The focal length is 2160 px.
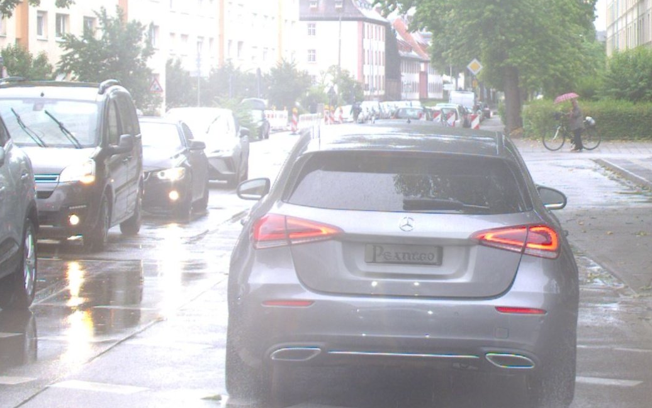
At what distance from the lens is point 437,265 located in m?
10.2

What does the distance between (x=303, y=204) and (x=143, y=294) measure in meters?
0.86

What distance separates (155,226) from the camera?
33.4ft

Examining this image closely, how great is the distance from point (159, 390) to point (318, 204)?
1133 mm

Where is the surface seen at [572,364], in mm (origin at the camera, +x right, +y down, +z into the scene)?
(1158, 751, 10123)

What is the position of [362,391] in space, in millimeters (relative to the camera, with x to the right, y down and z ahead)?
(172, 875, 10177)

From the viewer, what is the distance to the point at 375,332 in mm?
9993

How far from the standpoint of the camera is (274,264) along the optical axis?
1026 centimetres

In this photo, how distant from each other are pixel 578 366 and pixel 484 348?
45cm

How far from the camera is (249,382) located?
10083mm

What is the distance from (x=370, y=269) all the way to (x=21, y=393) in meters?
2.40

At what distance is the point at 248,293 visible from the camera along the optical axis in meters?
10.2

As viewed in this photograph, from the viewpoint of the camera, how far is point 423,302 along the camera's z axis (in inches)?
401

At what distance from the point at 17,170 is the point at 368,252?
442 centimetres

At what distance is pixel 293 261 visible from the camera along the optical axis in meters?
10.3

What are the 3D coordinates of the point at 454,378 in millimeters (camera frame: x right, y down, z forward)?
(602, 810, 10123)

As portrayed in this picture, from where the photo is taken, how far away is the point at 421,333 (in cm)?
1009

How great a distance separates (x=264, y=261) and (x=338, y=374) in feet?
2.08
